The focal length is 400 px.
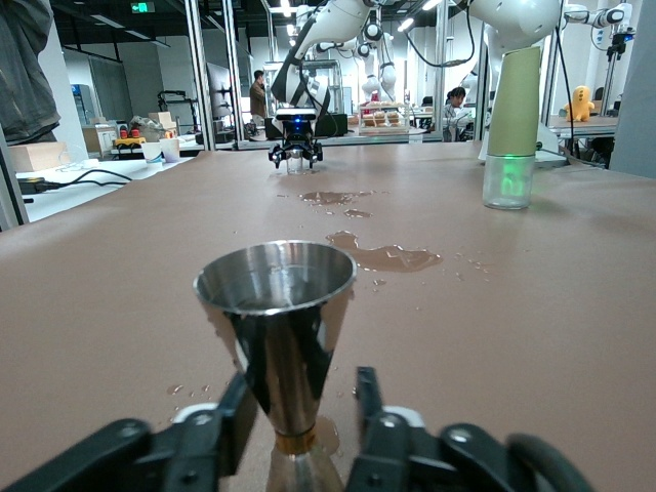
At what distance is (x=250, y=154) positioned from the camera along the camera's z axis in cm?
158.5

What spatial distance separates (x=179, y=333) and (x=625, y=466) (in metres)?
0.291

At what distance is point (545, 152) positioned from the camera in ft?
3.399

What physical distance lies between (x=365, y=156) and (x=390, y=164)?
20.6cm

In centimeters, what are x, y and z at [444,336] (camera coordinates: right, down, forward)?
(8.5, 6.5, 29.6)

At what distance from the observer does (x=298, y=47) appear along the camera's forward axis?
3.581 ft

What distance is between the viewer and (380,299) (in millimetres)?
357

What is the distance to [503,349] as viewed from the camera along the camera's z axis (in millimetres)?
278

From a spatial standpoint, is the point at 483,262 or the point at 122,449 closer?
the point at 122,449

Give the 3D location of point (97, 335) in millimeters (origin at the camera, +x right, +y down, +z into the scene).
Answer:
(-187, 68, 316)

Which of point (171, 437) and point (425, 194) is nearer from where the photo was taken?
point (171, 437)

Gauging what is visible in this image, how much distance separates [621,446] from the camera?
0.197m

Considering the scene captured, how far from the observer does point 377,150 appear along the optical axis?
154.9 cm

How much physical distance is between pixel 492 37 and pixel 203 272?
1163 millimetres

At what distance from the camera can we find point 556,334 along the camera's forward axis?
0.956 ft

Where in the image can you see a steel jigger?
[275,308]

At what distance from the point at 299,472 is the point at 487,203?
0.608 m

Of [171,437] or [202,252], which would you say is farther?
[202,252]
